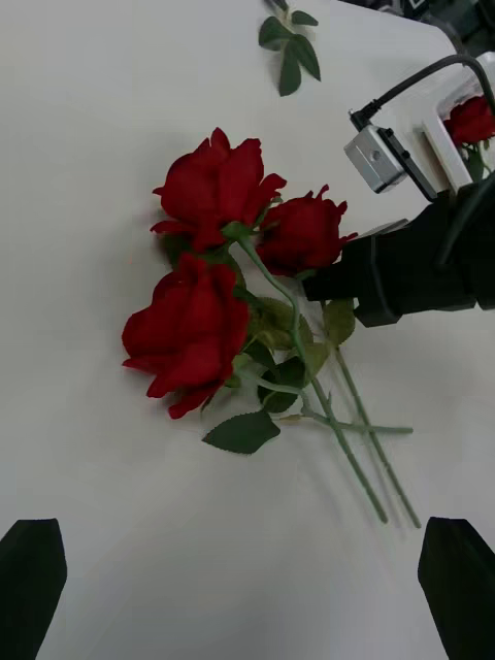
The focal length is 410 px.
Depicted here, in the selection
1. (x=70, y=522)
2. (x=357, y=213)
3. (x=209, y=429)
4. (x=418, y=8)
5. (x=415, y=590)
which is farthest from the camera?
(x=418, y=8)

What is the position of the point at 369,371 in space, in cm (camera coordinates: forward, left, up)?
(39.9, -12.3, -4.1)

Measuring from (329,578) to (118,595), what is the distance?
0.16 meters

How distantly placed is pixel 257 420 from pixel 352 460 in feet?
0.37

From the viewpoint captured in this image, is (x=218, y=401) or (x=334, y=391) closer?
(x=218, y=401)

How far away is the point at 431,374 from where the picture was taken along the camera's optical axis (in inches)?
18.24

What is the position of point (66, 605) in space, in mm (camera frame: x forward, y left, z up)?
(204, 91, -141)

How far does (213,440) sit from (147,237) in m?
0.15

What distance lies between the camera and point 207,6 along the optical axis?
408 millimetres

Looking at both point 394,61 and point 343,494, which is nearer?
point 343,494

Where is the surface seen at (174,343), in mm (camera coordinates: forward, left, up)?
(215, 37, -7)

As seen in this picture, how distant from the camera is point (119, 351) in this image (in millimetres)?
257

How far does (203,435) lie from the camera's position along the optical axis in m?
0.28

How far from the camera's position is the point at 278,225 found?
11.86 inches

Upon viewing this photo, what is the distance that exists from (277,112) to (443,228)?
0.26 meters

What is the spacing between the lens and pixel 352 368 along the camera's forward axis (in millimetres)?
384

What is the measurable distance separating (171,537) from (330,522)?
5.38 inches

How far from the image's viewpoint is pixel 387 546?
1.142 feet

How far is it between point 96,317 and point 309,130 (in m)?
0.34

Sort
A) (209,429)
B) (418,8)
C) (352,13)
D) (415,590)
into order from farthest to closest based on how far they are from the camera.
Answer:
1. (418,8)
2. (352,13)
3. (415,590)
4. (209,429)

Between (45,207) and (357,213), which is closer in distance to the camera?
(45,207)

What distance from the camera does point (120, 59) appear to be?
32.3 centimetres

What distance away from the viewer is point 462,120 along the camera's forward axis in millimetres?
636
